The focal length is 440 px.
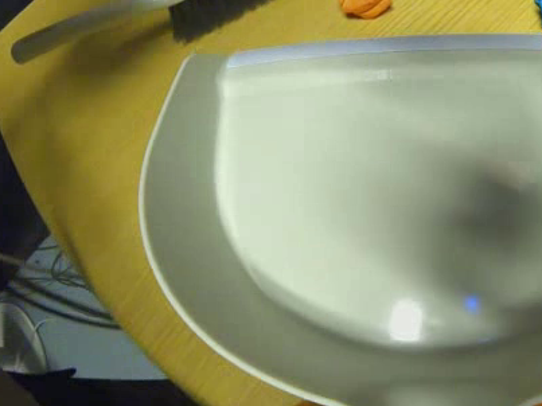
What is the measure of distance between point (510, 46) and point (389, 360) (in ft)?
0.46

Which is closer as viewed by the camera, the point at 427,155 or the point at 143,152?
the point at 427,155

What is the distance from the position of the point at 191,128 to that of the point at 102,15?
7.55 inches

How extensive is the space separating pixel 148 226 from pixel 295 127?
0.07 m

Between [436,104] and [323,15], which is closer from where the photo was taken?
[436,104]

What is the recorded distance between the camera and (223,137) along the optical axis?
186 mm

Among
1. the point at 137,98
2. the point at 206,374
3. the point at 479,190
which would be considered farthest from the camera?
the point at 137,98

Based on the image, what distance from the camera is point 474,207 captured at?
0.14 meters

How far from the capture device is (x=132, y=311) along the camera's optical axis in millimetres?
258

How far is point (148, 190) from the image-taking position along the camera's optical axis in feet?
0.51

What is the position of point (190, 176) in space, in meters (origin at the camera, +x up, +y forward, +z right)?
(0.011, 0.173, -0.033)

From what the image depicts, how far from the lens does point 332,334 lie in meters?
0.15

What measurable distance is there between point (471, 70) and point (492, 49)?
0.044 ft

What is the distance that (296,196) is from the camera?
16.9 cm

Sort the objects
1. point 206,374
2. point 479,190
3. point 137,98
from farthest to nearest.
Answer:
point 137,98 → point 206,374 → point 479,190

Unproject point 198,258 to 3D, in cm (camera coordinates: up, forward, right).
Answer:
(-2.3, 15.6, -2.8)

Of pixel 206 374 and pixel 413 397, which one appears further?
pixel 206 374

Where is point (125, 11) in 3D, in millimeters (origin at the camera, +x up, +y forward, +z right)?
(153, 283, -123)

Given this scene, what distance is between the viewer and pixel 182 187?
0.17 metres

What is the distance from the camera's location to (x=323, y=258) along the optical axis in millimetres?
160

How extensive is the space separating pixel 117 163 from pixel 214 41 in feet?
0.41

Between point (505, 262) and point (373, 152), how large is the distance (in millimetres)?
69

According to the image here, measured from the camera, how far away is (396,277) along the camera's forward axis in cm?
14.8
